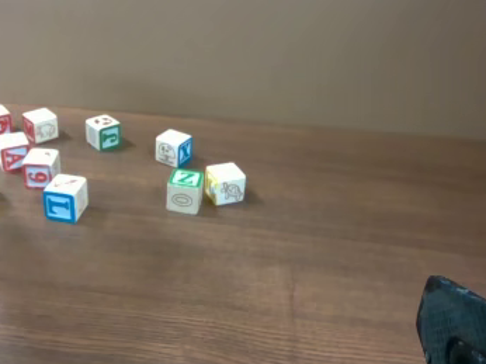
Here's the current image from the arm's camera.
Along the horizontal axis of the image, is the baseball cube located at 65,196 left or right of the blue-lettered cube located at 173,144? left
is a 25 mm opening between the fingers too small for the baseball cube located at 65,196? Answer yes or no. yes
